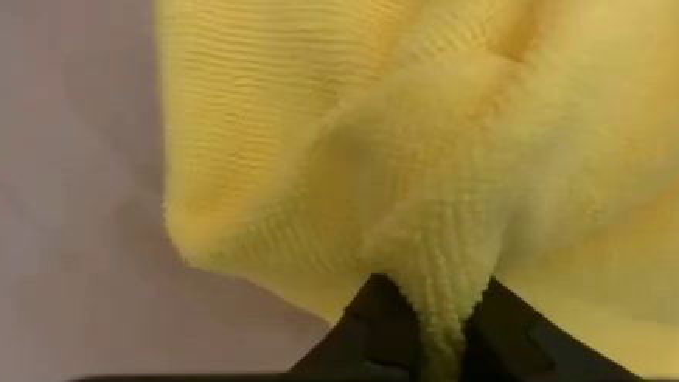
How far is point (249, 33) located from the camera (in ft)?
0.40

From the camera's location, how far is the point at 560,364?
0.193ft

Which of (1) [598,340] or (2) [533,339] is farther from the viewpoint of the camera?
(1) [598,340]

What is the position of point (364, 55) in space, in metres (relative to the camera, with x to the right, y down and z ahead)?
(0.006, -0.031, 0.115)

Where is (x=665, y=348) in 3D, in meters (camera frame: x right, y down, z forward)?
(0.104, 0.050, 0.151)

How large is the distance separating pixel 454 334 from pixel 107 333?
111 millimetres

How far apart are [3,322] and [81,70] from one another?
73 mm

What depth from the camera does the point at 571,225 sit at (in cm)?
11.1

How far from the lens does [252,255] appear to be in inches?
4.43

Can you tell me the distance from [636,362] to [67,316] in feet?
0.55

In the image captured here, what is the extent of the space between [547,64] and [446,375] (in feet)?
0.19

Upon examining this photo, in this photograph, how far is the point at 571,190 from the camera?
0.346 ft

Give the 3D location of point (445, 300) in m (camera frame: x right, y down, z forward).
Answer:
(0.017, 0.018, 0.081)

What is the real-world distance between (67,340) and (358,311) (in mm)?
113

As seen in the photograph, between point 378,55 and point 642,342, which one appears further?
point 642,342

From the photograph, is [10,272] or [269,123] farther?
[10,272]

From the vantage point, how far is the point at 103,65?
14.5 cm

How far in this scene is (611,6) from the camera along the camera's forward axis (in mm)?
97

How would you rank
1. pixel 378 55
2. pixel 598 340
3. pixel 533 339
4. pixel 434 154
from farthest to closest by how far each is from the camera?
pixel 598 340 → pixel 378 55 → pixel 434 154 → pixel 533 339

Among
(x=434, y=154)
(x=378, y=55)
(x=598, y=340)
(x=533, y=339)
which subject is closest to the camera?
(x=533, y=339)

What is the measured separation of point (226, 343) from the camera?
0.513 ft

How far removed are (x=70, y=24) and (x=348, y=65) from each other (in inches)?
3.23

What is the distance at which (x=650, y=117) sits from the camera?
10.8 cm
